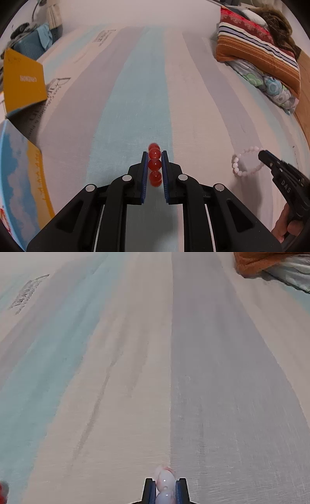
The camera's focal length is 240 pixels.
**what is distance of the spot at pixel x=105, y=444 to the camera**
Around 0.238 meters.

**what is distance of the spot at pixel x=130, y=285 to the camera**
Around 0.611 meters.

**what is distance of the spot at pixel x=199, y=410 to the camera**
Around 0.255 meters.

